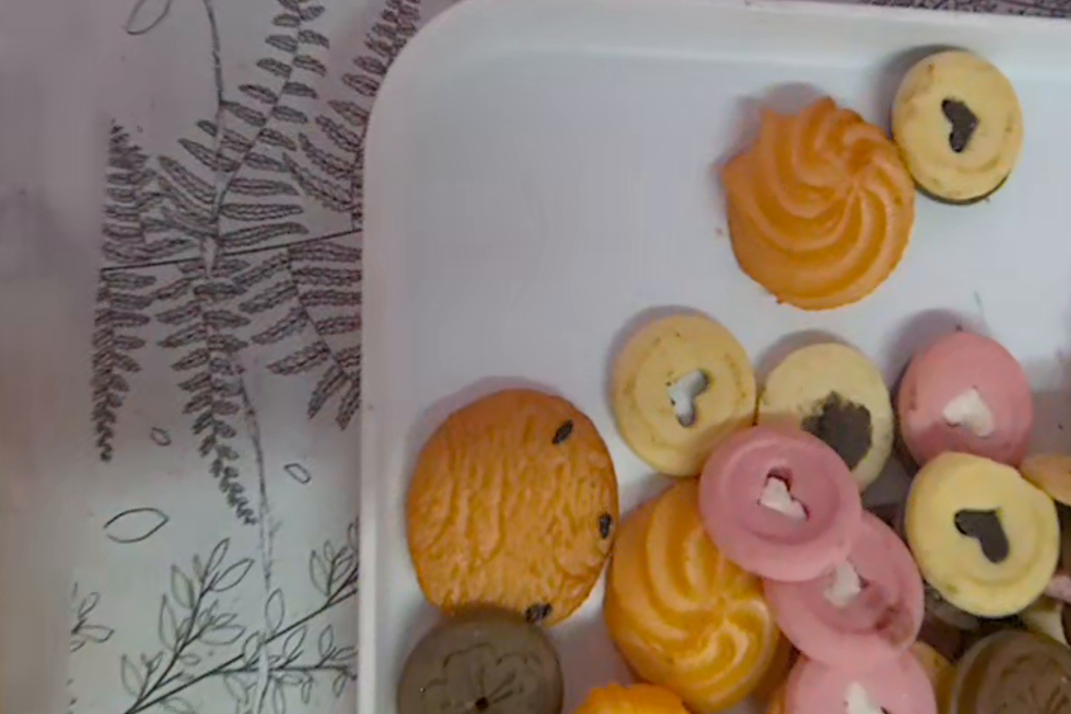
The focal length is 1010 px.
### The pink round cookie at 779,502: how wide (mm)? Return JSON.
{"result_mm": 29}

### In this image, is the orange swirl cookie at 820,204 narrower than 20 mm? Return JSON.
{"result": false}

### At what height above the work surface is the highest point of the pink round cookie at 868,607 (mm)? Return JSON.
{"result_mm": 25}

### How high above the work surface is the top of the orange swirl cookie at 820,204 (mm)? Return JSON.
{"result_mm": 15}

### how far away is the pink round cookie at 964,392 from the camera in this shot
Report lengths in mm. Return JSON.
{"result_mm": 213}

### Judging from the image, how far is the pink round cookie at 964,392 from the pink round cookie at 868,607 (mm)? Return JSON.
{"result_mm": 50}

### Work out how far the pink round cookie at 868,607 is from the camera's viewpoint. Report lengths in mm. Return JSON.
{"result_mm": 187}

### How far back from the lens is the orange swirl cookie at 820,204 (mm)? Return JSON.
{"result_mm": 204}

